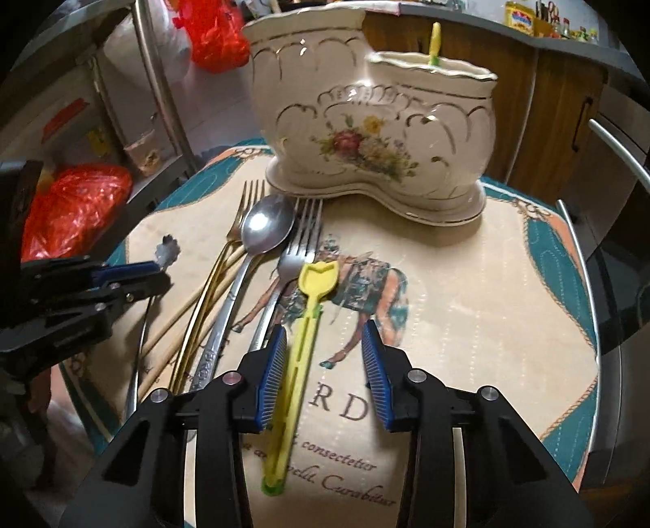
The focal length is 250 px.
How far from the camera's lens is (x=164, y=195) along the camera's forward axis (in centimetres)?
45.7

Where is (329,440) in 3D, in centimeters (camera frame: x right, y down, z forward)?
(0.2, 8.4, 10.1)

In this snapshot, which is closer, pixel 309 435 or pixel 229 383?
pixel 229 383

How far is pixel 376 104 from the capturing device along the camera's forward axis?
11.6cm

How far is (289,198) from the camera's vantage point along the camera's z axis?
0.185m

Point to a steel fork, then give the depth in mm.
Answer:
(299,244), 177 mm

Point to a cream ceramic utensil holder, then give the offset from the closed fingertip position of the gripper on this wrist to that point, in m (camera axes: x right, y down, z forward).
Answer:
(366, 130), offset (0.023, -0.118, 0.002)

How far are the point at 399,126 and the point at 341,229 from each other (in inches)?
3.44

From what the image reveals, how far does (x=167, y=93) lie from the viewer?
0.335 meters

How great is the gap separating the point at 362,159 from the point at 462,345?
13.1 centimetres

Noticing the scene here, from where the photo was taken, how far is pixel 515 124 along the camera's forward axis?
24.82 inches

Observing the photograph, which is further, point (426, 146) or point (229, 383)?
point (426, 146)

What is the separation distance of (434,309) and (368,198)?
4.25 inches

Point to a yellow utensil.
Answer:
(435, 41)

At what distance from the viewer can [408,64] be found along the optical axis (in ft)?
0.294

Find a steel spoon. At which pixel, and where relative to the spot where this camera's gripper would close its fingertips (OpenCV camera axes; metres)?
(266, 223), offset (-0.042, -0.068, 0.041)

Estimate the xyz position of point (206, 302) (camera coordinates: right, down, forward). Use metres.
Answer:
(-0.079, 0.023, 0.153)

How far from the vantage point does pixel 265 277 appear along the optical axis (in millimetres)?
165

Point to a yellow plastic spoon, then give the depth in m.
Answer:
(307, 321), 0.138 m

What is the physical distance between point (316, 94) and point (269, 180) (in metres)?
0.095

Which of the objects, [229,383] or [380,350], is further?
[380,350]

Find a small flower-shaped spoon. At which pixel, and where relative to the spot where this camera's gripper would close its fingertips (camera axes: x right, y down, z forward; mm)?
(167,249), offset (-142, -54, 61)

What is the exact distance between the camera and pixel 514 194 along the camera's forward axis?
192 millimetres
